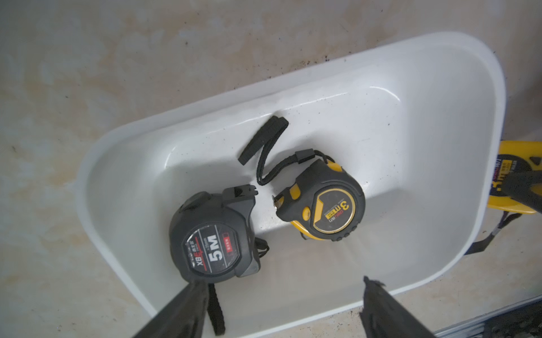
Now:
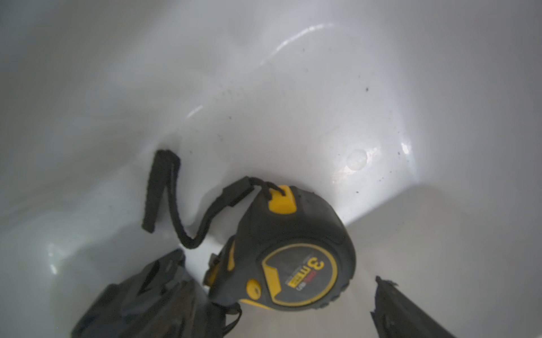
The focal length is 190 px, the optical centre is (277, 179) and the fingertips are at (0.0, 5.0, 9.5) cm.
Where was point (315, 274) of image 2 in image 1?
[342, 212]
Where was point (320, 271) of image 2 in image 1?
[345, 211]
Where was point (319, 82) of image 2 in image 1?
[368, 112]
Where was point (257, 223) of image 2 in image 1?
[319, 173]
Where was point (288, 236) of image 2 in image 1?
[336, 183]
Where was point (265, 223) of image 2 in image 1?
[325, 173]
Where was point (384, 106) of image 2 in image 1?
[394, 136]
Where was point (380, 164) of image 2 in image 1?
[383, 169]
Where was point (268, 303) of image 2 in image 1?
[309, 227]
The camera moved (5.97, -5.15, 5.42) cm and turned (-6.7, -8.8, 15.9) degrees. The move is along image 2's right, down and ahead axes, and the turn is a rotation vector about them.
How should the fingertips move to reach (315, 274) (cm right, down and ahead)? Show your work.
In image 1: (342, 212)
Lens distortion: small
With the camera's turn undone = (342, 212) rotated by (6.7, 8.8, -15.9) degrees = (380, 167)
Shift in y = 167 − 274 = -107 px
Pixels from centre = 167 − 179 = -12 px
Depth = (focal length × move down − pixels from centre × move ahead) ÷ shift = (190 × (-5.15) − (-12) × 5.42) ÷ (-107) = (-978.5 − (-65.04)) ÷ (-107) = -913.46 ÷ (-107) = 8.5 cm
Right of the camera ≈ 1.7 cm
Down from the camera ≈ 4.0 cm
Offset = (right, down, depth) − fingertips = (1.7, 4.0, 8.5) − (0.0, 5.0, 9.5) = (1.7, -1.0, -1.0) cm
Between the fingers? maybe
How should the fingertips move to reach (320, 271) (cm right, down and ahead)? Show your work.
In image 1: (345, 211)
Lens distortion: small
With the camera's turn undone = (345, 211) rotated by (6.7, 8.8, -15.9) degrees = (383, 165)
Shift in y = 165 − 271 = -106 px
Pixels from centre = 165 − 179 = -14 px
Depth = (focal length × move down − pixels from centre × move ahead) ÷ shift = (190 × (-5.15) − (-14) × 5.42) ÷ (-106) = (-978.5 − (-75.88)) ÷ (-106) = -902.62 ÷ (-106) = 8.5 cm
Right of the camera ≈ 1.9 cm
Down from the camera ≈ 3.9 cm
Offset = (right, down, depth) − fingertips = (1.9, 3.9, 8.5) − (0.0, 5.0, 9.5) = (1.9, -1.1, -1.0) cm
Between the fingers? maybe
